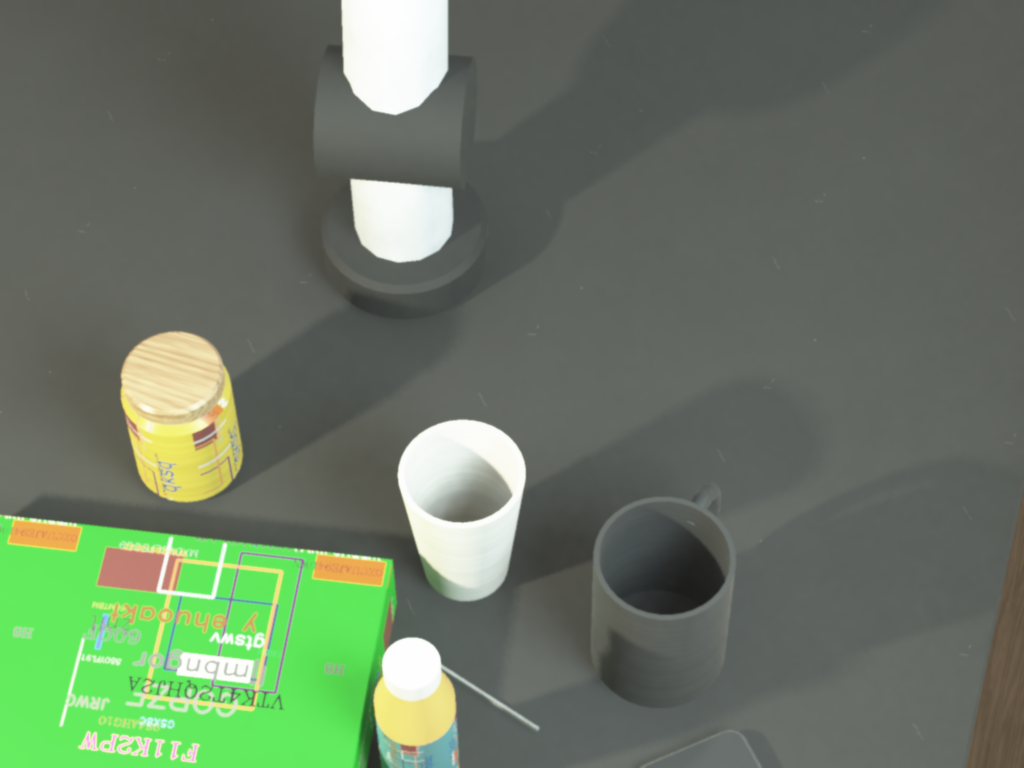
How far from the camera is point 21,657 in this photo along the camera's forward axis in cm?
146.7

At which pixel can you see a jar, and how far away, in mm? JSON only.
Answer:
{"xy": [181, 416], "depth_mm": 1506}

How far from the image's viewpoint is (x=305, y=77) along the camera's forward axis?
1768 millimetres

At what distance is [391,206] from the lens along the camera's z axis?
5.225ft

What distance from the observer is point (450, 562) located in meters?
1.497

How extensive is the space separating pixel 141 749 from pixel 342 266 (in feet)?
1.157

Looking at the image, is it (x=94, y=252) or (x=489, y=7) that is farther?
(x=489, y=7)

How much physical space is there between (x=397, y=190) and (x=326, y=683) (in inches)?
12.14

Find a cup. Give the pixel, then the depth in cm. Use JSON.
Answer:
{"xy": [463, 491], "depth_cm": 153.9}

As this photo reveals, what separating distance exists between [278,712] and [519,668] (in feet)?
0.497

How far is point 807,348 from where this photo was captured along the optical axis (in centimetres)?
164.2

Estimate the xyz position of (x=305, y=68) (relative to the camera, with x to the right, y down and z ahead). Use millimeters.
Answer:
(-139, -212, 1773)

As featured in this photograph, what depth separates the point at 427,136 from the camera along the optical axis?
1531 mm

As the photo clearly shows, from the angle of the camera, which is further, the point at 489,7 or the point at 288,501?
the point at 489,7

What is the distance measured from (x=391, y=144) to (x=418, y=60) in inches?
2.19

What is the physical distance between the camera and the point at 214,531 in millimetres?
1572

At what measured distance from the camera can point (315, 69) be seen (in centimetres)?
177.2

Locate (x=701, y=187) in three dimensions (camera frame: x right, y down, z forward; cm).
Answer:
(12.3, -12.7, 171.3)

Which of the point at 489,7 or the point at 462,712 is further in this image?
the point at 489,7
